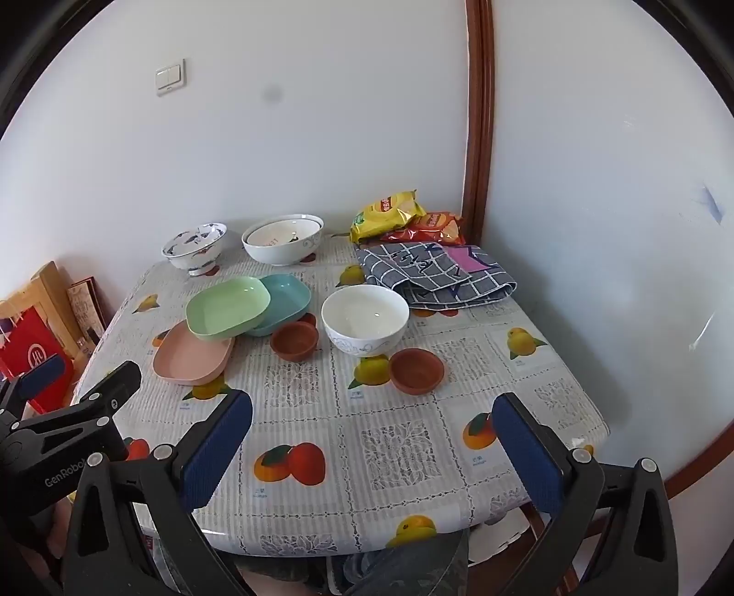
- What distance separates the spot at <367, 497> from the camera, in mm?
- 251 mm
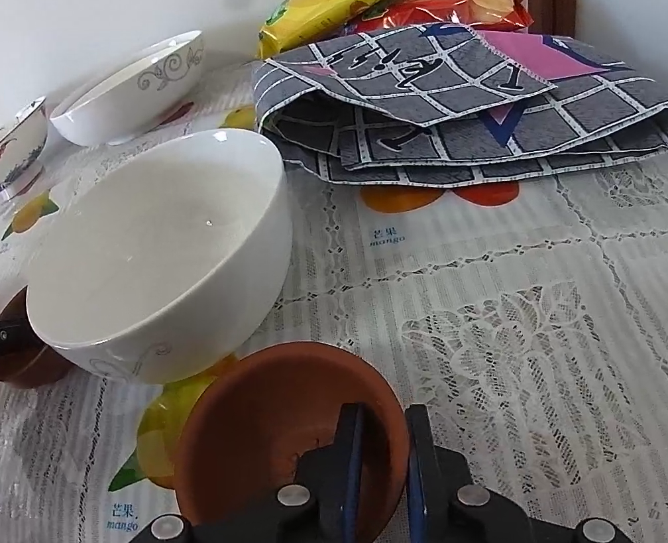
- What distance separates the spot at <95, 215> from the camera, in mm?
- 181 mm
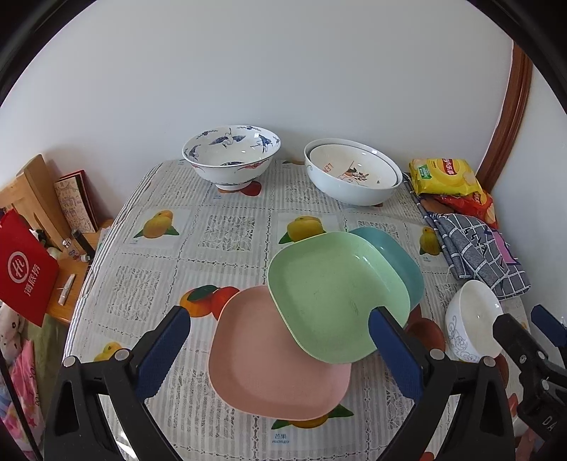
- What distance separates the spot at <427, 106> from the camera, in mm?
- 360 mm
